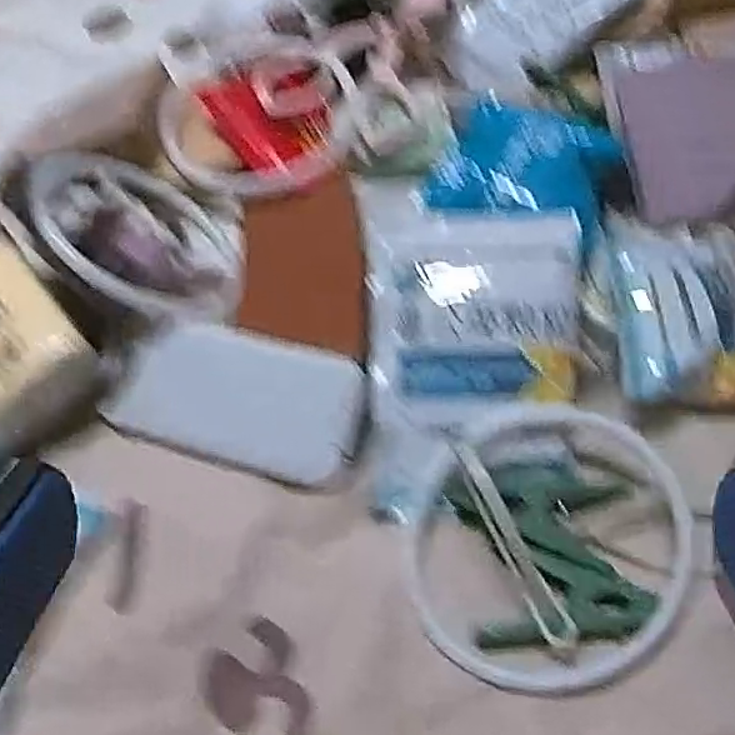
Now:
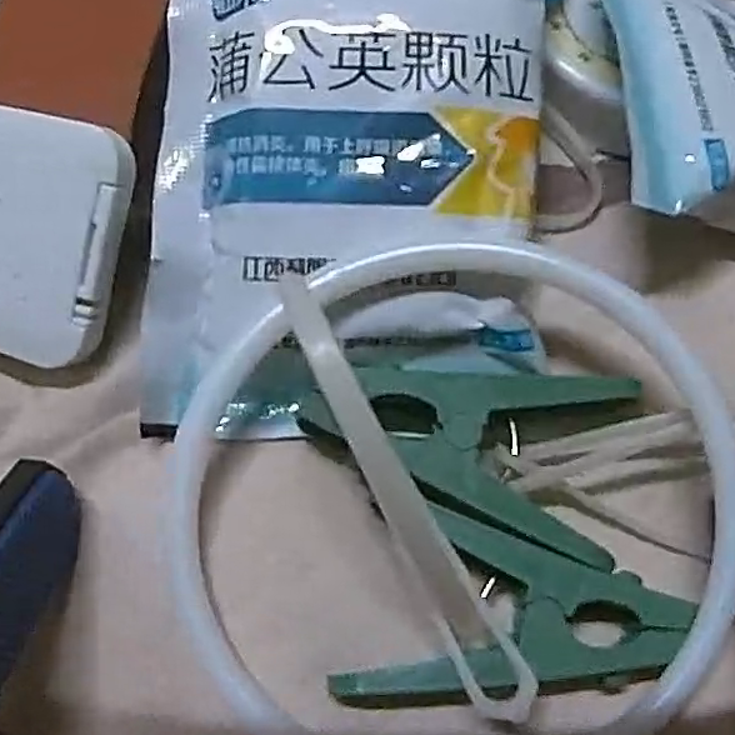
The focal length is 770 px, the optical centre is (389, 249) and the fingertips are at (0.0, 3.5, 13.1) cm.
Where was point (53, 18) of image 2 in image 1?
[290, 280]
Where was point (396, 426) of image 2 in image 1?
[510, 508]
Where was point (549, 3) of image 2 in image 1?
[582, 272]
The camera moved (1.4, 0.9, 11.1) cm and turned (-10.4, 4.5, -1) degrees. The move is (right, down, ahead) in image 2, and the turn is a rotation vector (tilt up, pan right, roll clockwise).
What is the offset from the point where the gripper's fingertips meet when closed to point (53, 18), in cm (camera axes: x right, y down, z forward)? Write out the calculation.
In image 1: (290, 280)
Lens distortion: too large to triangulate
Estimated depth ≈ 14.0 cm
Right of the camera ≈ -6.8 cm
Down from the camera ≈ -4.7 cm
Offset = (right, down, depth) - fingertips = (-6.8, -4.7, 14.0) - (0.0, 3.5, 13.1) = (-6.8, -8.2, 0.9) cm
Between the fingers? no
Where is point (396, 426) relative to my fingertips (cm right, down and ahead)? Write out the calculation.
In image 1: (510, 508)
Lens distortion: too large to triangulate
Estimated depth ≈ 10.7 cm
Right of the camera = (x - centre x) × depth / focal length = (396 - 389) × 10.7 / 770 = 0.1 cm
Down from the camera = (y - centre y) × depth / focal length = (426 - 249) × 10.7 / 770 = 2.5 cm
Offset = (right, down, depth) - fingertips = (0.1, 2.5, 10.7) - (0.0, 3.5, 13.1) = (0.1, -1.0, -2.4) cm
Between the fingers? maybe
